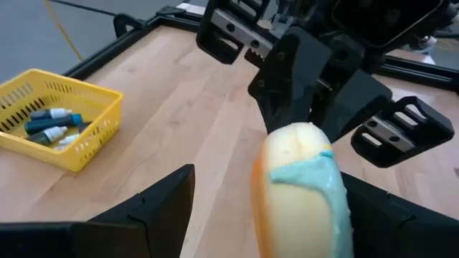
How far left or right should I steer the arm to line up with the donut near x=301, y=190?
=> Right by 0.012 metres
